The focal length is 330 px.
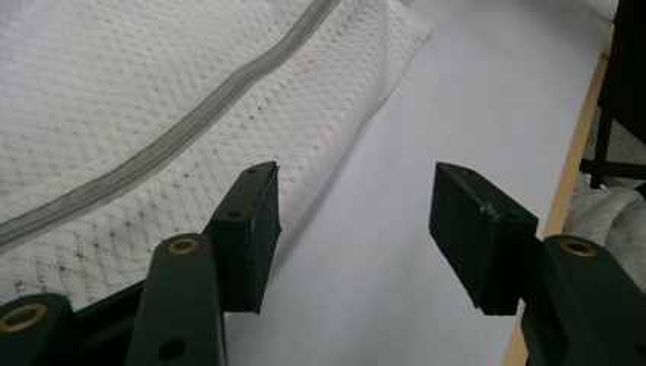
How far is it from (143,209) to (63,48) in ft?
0.304

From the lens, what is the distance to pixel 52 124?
143mm

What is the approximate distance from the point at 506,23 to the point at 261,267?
0.976 ft

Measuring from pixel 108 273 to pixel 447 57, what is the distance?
9.31 inches

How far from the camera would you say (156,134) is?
0.154m

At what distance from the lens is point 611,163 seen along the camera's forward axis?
118.1 centimetres

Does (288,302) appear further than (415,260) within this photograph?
No

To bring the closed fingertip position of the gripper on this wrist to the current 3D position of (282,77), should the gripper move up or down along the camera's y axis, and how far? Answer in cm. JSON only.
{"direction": "up", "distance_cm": 6.1}

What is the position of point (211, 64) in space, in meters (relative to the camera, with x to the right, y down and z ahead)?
(-0.060, -0.063, 0.177)

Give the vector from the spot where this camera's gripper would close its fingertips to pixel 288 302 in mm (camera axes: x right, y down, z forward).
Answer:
(-25, 49, 29)

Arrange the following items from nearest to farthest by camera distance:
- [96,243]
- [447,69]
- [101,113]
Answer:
[96,243] < [101,113] < [447,69]

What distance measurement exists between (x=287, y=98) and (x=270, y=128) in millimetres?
22

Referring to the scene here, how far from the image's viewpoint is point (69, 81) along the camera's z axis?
0.152 meters

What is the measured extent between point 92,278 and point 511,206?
0.466 feet

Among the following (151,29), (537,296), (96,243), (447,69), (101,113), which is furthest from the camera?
(447,69)

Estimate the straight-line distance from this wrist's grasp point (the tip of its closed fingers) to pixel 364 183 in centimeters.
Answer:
6.5

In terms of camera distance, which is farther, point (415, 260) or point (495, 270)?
point (415, 260)

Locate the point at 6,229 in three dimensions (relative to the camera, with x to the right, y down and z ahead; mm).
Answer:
(-118, 17, 122)

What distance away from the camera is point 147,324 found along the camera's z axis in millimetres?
51

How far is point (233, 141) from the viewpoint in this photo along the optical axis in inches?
6.43

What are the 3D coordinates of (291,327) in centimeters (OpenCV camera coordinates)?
(-1.3, 6.0, 13.8)

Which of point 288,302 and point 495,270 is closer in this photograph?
point 495,270

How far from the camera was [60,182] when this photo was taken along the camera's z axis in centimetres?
13.4

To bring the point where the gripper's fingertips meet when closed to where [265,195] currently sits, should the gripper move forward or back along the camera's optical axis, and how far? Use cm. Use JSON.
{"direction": "back", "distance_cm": 2.4}

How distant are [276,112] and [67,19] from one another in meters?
0.113

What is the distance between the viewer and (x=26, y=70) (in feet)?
0.488

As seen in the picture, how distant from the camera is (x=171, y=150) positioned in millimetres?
153
